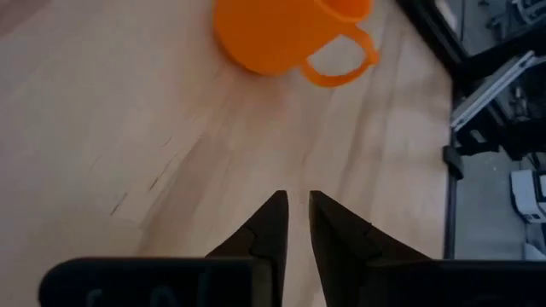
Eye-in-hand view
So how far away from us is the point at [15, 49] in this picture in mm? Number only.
141
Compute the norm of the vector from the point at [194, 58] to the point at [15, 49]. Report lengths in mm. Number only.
97
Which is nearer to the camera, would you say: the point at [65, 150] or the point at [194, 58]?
point at [65, 150]
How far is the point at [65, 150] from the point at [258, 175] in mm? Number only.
121
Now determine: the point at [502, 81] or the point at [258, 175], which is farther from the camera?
point at [502, 81]
